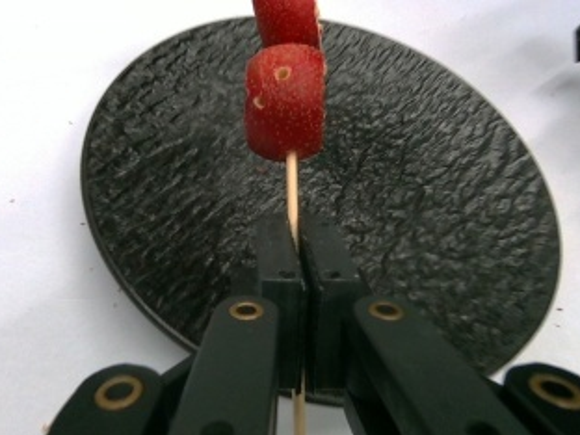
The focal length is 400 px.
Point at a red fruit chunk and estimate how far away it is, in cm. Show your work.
Pixel: (285, 69)
Opposite edges: (284, 45), (284, 158)
Span in the image = 158 - 45 = 113 px
True span ≈ 2.9 cm
Depth = focal length · true span / span in the image = 400 · 2.9 / 113 = 10.3 cm
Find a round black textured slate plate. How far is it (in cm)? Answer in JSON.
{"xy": [422, 179], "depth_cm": 19.4}
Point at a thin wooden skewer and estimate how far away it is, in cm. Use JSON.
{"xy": [292, 197], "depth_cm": 11.0}
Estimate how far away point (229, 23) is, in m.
0.219
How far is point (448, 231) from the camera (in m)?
0.177
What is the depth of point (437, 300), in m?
0.156
